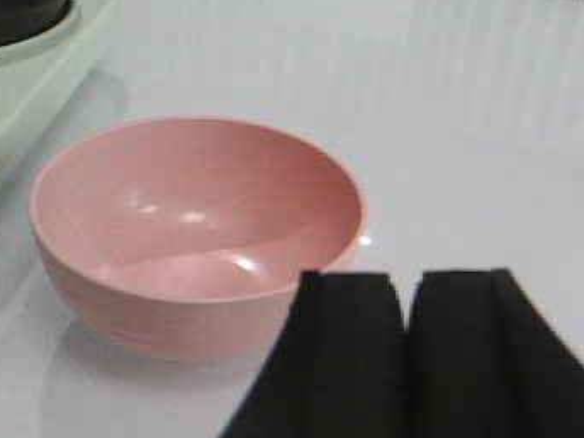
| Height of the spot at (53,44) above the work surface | 0.060 metres |
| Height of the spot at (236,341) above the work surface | 0.034 metres |
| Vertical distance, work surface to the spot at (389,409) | 0.194 metres |
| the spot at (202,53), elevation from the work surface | 0.000 metres |
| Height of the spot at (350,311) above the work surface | 0.190 metres |
